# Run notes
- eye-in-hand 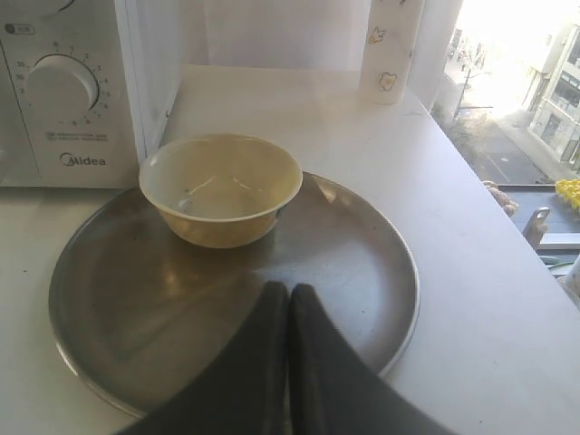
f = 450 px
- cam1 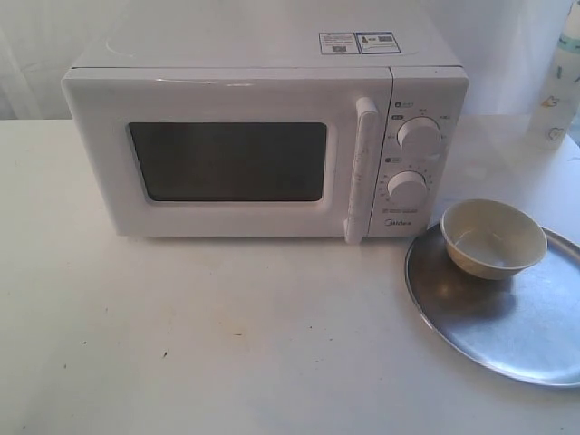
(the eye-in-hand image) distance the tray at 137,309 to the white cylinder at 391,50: 47 centimetres
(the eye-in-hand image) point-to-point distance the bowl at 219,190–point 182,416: 37 centimetres
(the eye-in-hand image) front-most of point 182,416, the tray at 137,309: point 182,416
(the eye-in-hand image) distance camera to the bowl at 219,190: 42 centimetres
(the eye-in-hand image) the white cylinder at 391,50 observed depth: 61 centimetres
